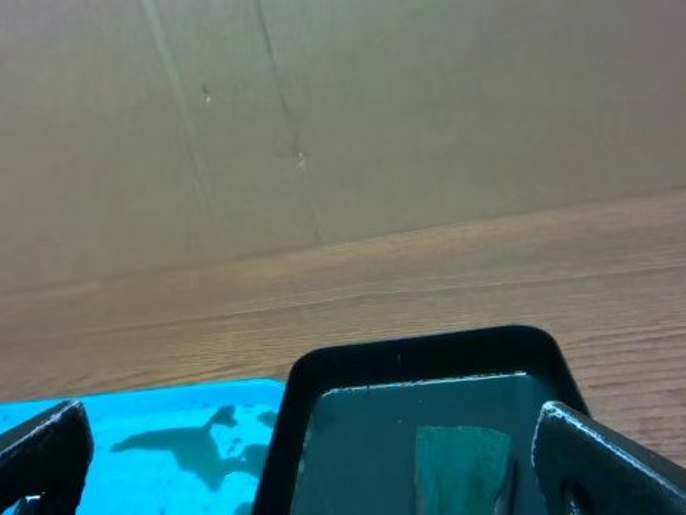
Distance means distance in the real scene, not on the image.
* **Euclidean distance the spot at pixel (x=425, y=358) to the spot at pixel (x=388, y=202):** 311 millimeters
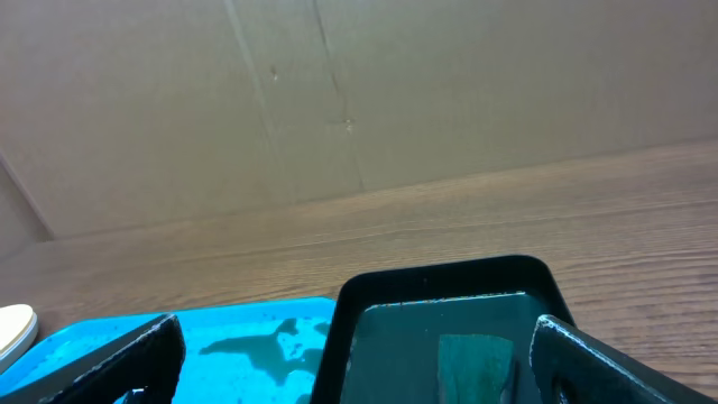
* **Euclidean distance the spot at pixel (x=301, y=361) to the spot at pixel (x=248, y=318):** 107 millimeters
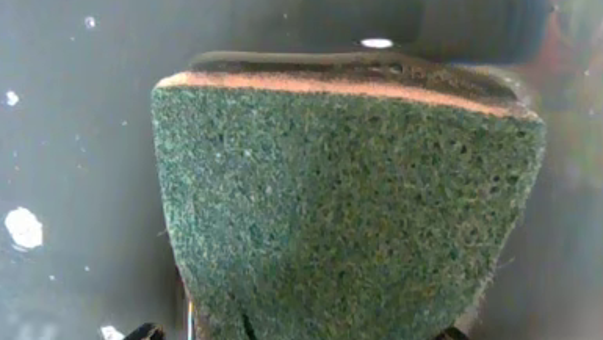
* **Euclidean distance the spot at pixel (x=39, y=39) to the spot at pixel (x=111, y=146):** 23 millimeters
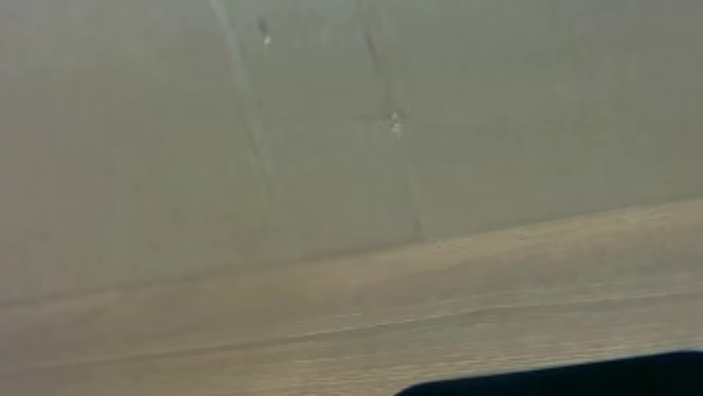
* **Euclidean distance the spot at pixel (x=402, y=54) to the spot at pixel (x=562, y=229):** 222 millimeters
